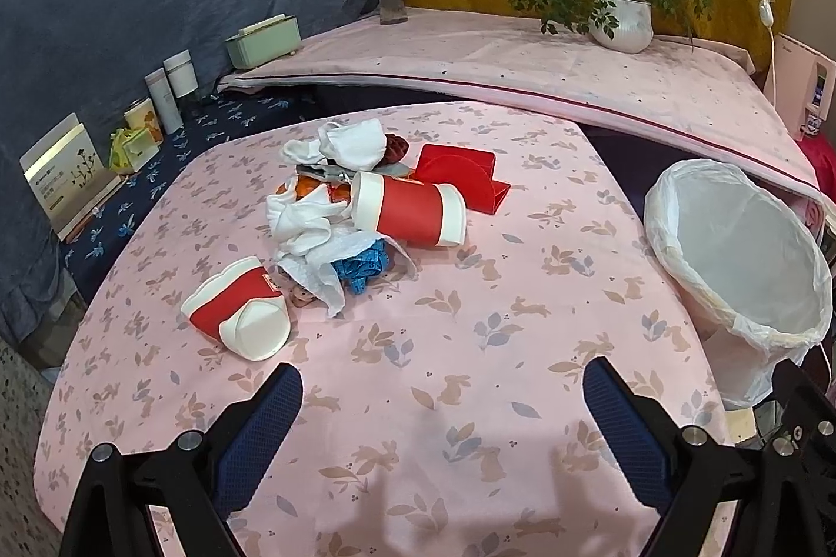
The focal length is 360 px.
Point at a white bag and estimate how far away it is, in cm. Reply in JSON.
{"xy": [750, 273], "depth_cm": 35.8}
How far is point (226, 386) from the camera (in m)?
0.23
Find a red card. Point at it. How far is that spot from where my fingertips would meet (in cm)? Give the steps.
Where the fingertips would meet: at (439, 352), depth ≈ 13.1 cm
Red card: at (463, 167), depth ≈ 33.6 cm
Forward = object depth - fingertip depth = 33.6 - 13.1 = 20.5 cm
Right of the fingertips ≈ 2.2 cm
Down from the fingertips ≈ -12.1 cm
Straight-line distance = sqrt(forward^2 + right^2 + down^2) = sqrt(20.5^2 + 2.2^2 + (-12.1)^2) = 23.9 cm
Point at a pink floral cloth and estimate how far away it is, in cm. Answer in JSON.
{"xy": [443, 488], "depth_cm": 18.1}
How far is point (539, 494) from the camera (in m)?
0.17
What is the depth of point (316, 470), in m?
0.19
